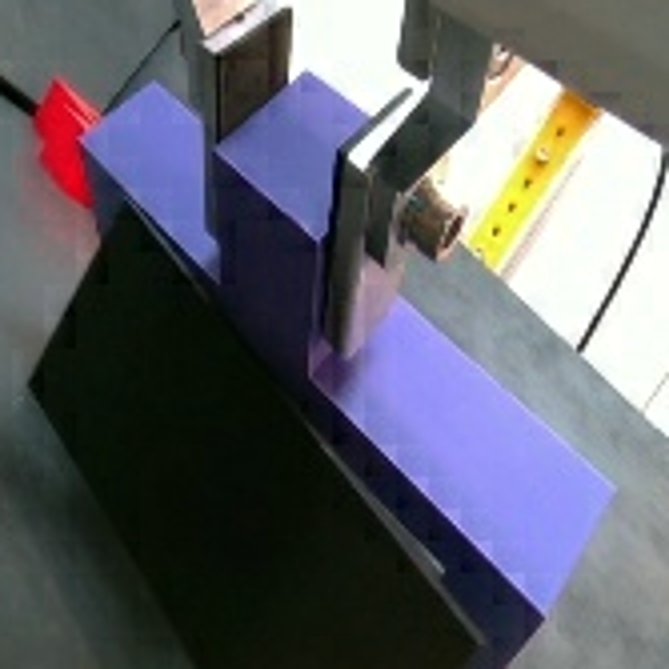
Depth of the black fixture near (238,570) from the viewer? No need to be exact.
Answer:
139mm
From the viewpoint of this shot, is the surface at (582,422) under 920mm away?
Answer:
yes
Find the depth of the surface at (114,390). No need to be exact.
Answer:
158mm
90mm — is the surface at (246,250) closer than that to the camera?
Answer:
no
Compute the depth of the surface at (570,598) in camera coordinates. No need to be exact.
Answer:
359mm
